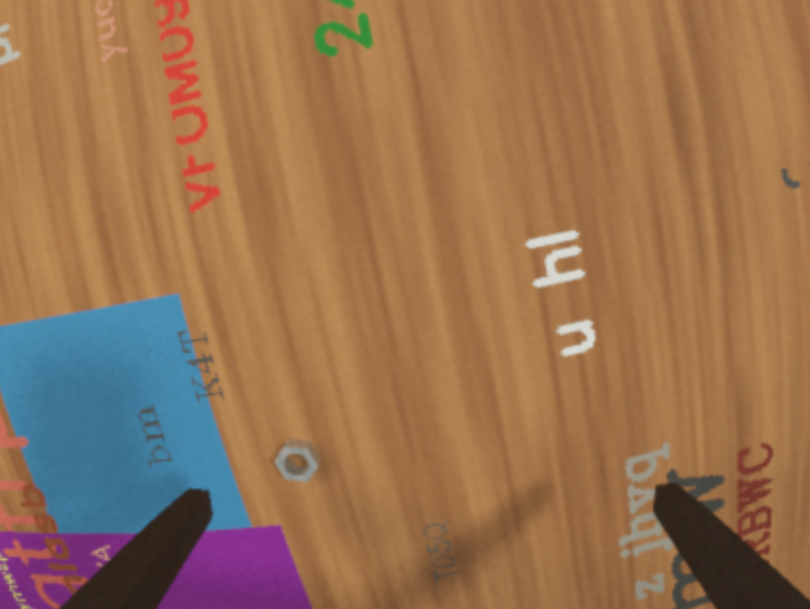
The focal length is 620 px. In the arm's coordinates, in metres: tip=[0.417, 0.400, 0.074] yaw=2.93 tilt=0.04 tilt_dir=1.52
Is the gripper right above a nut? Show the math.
Nut: pixel (297, 470)
Spot straight below the gripper: (431, 438)
Error right in the image ≈ -0.034 m
Error up in the image ≈ -0.008 m
Image right, in the arm's axes = (cos(yaw), sin(yaw)) = (cos(2.93), sin(2.93)) = (-0.978, 0.210)
Image up, in the arm's axes = (-sin(yaw), cos(yaw)) = (-0.210, -0.978)
Move = error right × image right + error up × image up = -0.034 × (-0.978, 0.210) + (-0.008) × (-0.210, -0.978) = (0.035, 0.001) m
Target = tip + move = (0.417, 0.400) + (0.035, 0.001) = (0.452, 0.401) m
Length of the move = √(0.035² + 0.001²) = 0.035 m
Lined up (within 0.02 m)? 0.035 ≥ 0.02, so no
